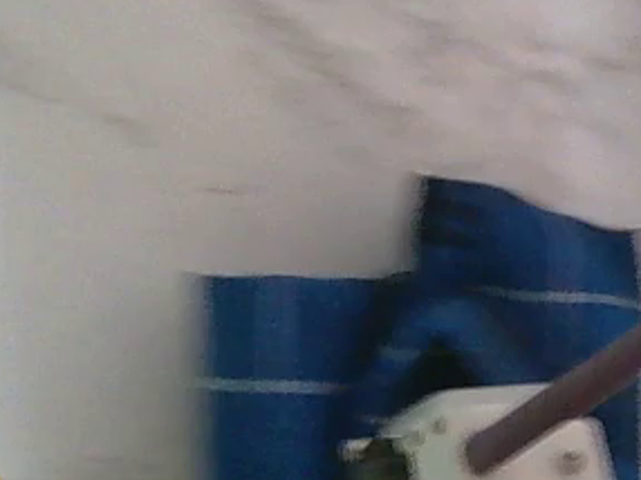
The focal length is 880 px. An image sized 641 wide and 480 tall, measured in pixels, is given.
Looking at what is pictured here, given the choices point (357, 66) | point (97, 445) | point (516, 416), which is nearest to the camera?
point (516, 416)

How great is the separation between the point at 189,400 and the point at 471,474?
15.7 centimetres

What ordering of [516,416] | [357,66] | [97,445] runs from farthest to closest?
[357,66], [97,445], [516,416]

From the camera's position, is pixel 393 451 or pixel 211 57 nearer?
pixel 393 451

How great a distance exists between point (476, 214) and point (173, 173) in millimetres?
115

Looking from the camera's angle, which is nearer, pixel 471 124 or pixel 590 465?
pixel 590 465

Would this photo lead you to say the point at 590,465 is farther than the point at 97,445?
No

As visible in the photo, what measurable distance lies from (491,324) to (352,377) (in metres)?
0.061

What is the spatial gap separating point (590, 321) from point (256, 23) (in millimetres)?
184

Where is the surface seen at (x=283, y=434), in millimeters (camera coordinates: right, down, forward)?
(-11, 63, 289)

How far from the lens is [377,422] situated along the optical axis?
310mm

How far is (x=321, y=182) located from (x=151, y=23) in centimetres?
8.8

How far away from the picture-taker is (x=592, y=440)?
19.5cm

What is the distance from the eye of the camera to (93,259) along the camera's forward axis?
0.304 meters

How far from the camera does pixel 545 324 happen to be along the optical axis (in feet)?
1.162

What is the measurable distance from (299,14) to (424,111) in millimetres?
72

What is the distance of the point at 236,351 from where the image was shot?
29.0 cm

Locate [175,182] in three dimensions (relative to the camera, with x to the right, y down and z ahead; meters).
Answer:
(-0.050, -0.020, 0.323)

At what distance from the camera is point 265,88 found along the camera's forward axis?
0.346 m

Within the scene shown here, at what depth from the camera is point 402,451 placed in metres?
0.194

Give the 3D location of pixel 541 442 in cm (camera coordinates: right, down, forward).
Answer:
(4.9, 4.5, 18.9)

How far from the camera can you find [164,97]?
0.324m

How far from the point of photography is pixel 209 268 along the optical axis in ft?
1.072
